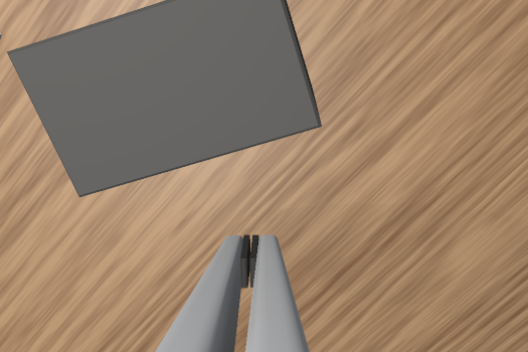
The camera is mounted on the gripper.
Test item: indicate whether the box at <171, 82> is located left or right of the gripper. -> Left.
Is my hand nearer to the point at <370, 277> or to the point at <45, 322>? -> The point at <370, 277>.
Give the up/down error between the gripper's forward axis and the box at <171, 82>, measured in the wrist camera view. Give it in millimeters. -> Up: 61 millimetres.
i need the depth for the box at <171, 82>
Give it in millimeters. -> 106 millimetres.
